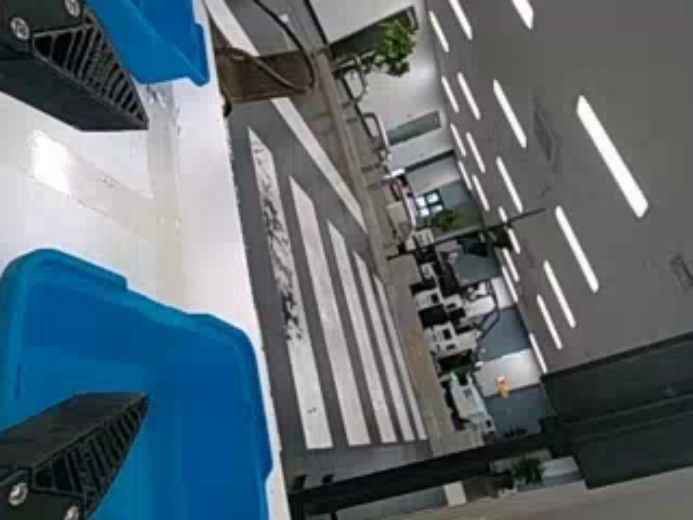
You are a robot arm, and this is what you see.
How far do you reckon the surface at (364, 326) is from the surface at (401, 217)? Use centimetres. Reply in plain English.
distance from the surface at (364, 326) to the surface at (401, 217) is roughly 394.4 centimetres
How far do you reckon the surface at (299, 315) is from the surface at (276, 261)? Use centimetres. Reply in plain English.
distance from the surface at (299, 315) to the surface at (276, 261) is roughly 38.5 centimetres
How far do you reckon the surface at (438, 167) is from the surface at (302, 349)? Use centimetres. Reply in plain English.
distance from the surface at (438, 167) to the surface at (302, 349) is roughly 618.8 centimetres
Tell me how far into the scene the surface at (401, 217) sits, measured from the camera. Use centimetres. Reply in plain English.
The distance between the lens and the surface at (401, 217) is 834.4 centimetres.
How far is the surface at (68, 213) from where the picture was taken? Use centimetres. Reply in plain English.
From the viewpoint of this photo, the surface at (68, 213) is 36.4 centimetres away.
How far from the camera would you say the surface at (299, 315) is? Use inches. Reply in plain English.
The surface at (299, 315) appears at a camera distance of 120.5 inches.
